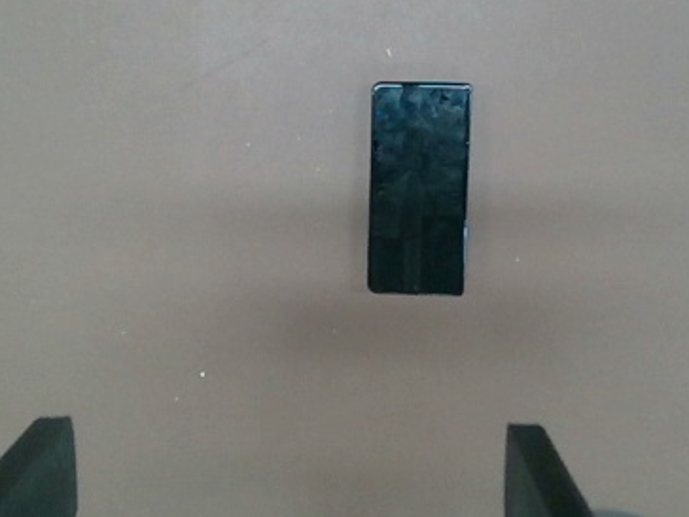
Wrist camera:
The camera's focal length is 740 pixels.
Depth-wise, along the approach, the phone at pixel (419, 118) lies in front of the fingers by 37.7 centimetres.
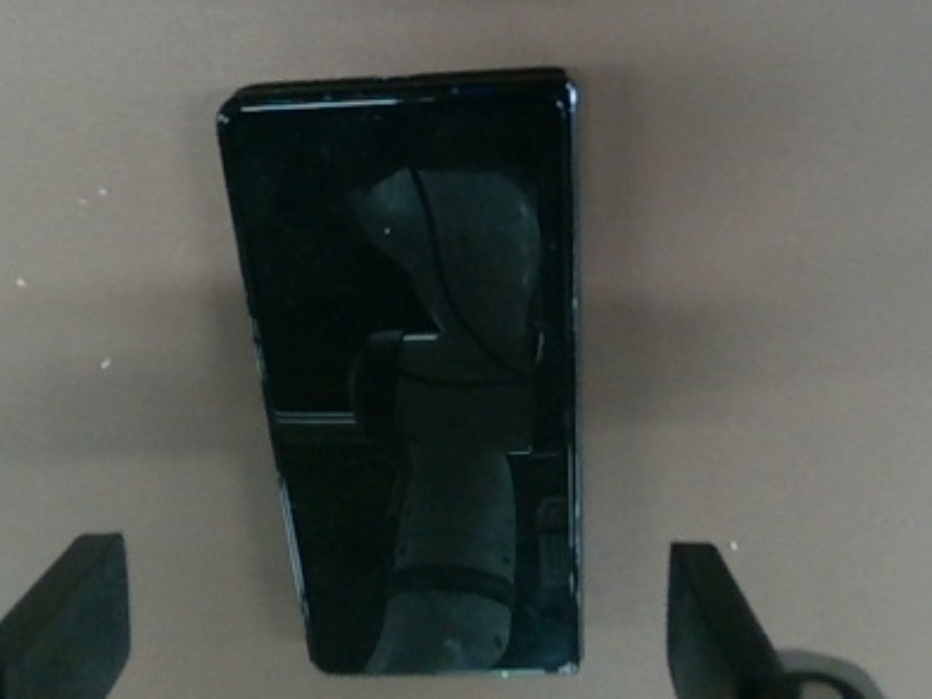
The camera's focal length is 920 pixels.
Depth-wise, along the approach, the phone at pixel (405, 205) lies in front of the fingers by 3.1 centimetres.
